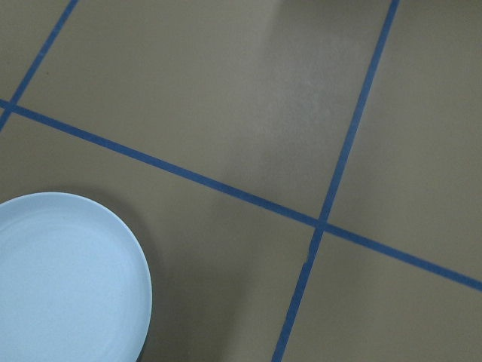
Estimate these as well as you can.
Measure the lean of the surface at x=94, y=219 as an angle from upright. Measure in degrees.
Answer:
53
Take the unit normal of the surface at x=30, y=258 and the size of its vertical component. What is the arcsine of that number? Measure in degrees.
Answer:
86
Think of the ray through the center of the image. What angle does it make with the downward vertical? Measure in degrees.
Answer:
13
